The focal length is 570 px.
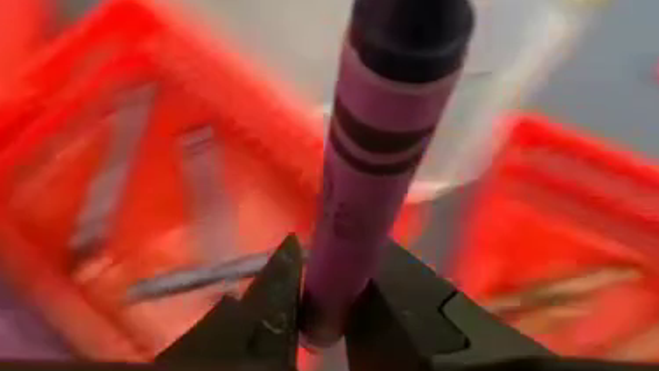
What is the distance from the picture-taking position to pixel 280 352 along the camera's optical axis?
0.201 feet

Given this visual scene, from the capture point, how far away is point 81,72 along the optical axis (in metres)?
0.236

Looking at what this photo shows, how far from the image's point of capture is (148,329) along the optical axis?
0.239 metres

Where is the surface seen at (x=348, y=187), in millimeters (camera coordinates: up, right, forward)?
(0, 2, 62)

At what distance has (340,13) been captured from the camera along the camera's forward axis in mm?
313

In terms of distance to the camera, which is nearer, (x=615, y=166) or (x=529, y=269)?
(x=615, y=166)

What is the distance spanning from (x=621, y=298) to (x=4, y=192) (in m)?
0.291

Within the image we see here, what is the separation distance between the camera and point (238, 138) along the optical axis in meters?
0.252

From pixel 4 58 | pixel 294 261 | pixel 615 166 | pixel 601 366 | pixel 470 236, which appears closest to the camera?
pixel 601 366

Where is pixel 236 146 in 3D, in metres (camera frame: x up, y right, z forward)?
(0.018, -0.043, 0.258)

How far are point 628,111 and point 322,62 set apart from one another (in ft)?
0.566

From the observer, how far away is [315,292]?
81 millimetres

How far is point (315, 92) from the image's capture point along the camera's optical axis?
11.42 inches

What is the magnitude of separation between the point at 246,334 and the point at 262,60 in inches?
9.42

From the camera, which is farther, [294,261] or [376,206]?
[294,261]

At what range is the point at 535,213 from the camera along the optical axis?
0.294m

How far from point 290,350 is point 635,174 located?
9.37 inches
